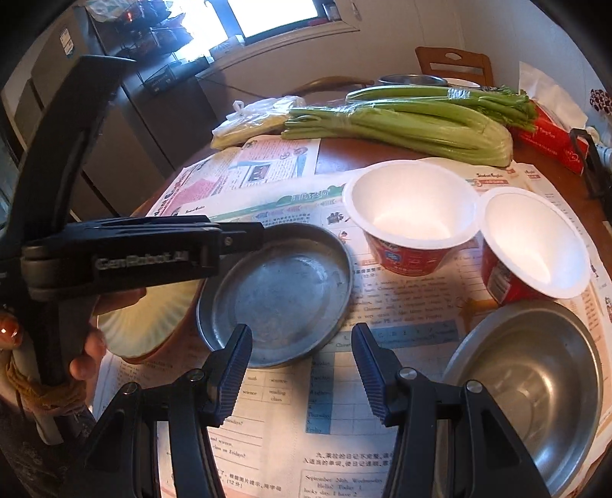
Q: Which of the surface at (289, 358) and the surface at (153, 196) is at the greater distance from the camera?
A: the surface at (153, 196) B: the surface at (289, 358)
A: A: the surface at (153, 196)
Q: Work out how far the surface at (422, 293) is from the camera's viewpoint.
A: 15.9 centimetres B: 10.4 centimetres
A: A: 15.9 centimetres
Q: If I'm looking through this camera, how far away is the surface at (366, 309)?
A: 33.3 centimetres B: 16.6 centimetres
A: B: 16.6 centimetres
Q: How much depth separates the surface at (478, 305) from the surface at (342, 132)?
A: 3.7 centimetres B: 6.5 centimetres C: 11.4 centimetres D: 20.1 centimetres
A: D: 20.1 centimetres
